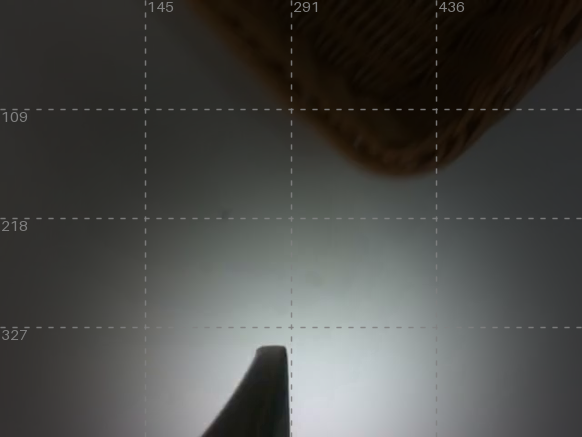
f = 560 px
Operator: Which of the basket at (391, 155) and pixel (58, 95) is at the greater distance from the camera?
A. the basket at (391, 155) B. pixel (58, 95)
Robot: B
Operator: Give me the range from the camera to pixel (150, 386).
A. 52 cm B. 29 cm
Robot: B
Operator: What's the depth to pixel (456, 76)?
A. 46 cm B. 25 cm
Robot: B
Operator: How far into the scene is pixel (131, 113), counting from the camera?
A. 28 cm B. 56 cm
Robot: A
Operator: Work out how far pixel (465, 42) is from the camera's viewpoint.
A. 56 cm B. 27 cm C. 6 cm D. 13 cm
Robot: B
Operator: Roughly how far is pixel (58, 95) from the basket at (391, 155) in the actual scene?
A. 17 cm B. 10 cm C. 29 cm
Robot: A
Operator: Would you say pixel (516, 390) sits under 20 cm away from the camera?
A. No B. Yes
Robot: A
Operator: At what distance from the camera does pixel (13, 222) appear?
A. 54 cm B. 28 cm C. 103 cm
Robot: B
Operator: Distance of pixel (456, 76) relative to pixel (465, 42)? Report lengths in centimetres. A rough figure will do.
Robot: 3 cm
